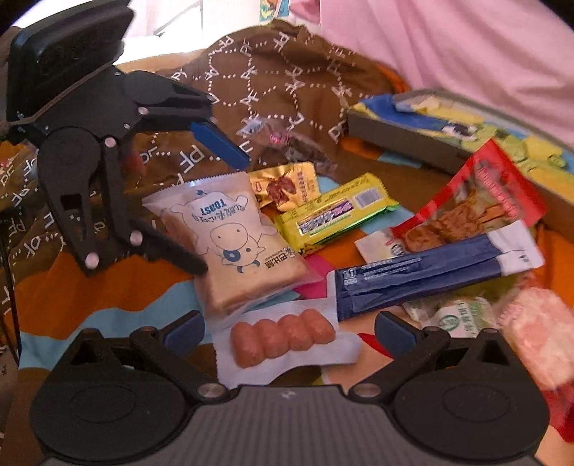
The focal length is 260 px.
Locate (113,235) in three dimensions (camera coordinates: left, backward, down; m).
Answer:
(0.093, -0.118, -0.007)

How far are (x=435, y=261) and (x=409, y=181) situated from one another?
114 millimetres

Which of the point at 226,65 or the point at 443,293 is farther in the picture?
the point at 226,65

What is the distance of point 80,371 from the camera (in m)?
0.05

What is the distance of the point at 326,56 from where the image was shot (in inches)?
12.82

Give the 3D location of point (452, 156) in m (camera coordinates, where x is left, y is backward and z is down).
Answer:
(-0.158, -0.211, -0.089)

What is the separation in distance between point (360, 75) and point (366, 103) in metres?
0.07

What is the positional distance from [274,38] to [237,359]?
1.485 ft

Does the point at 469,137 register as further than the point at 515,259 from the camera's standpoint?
Yes

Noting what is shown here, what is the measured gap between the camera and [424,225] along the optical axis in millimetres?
195

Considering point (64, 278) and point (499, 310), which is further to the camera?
point (64, 278)

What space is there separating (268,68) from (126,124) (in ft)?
1.10

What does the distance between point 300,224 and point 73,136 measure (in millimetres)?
193

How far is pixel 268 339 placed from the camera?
0.14 meters

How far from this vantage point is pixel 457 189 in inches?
7.21

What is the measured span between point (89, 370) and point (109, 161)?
122 mm

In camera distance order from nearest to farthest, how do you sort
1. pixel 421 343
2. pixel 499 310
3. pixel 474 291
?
1. pixel 421 343
2. pixel 499 310
3. pixel 474 291

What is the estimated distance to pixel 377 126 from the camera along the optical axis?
0.27 m

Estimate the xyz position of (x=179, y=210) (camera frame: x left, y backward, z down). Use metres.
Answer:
(0.086, -0.194, -0.030)

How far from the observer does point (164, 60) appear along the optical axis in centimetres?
43.6

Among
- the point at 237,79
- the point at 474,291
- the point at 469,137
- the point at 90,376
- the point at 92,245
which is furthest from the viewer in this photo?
the point at 237,79

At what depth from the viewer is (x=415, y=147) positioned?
0.25 meters

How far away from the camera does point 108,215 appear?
4.59 inches
